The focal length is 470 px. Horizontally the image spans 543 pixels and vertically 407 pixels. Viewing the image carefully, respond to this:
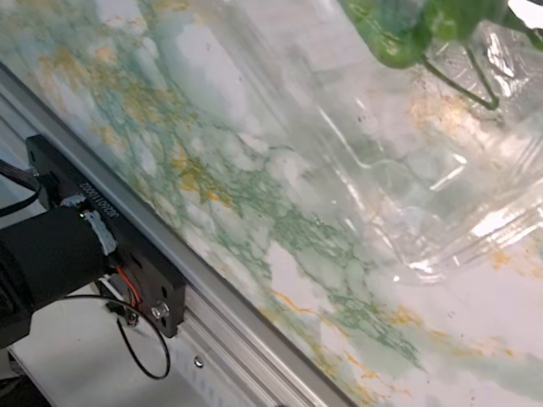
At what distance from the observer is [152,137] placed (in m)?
0.33

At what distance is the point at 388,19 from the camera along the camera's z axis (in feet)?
0.45

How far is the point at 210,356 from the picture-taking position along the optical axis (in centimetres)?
40.6

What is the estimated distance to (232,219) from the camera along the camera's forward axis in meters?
0.29

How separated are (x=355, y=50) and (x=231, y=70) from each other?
7.8 centimetres

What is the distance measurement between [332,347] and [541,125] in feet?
0.58

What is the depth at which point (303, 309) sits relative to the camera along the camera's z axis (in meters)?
0.28

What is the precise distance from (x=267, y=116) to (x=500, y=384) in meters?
0.15

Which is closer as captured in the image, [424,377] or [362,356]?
[424,377]

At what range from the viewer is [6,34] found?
436 mm

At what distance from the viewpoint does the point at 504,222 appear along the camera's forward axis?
0.517 ft

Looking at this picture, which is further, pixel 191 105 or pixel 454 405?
pixel 191 105

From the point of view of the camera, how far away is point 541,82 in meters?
0.13

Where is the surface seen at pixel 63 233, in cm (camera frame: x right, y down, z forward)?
(-14.7, 1.9, 43.2)

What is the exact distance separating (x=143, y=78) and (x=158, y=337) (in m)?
0.23

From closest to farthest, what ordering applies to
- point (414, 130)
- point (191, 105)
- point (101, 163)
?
point (414, 130), point (191, 105), point (101, 163)

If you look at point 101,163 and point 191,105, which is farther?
point 101,163

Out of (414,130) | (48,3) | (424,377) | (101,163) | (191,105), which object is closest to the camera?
(414,130)

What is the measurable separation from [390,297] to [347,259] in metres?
0.03

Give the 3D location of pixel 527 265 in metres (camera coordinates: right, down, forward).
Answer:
(0.093, 0.022, 0.157)

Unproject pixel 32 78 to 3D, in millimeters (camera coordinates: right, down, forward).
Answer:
(-174, -93, 438)

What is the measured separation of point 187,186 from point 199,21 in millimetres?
106

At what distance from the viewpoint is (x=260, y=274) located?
0.979 feet
